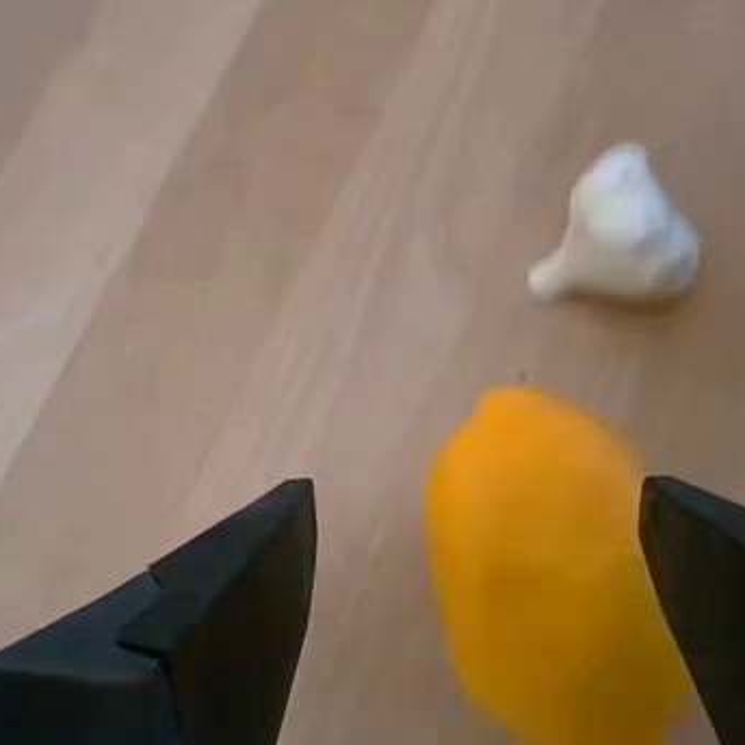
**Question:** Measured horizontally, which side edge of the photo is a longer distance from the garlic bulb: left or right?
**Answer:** left

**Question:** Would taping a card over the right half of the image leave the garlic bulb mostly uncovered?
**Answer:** no

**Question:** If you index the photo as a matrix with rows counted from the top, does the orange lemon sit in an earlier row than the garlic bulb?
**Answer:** no

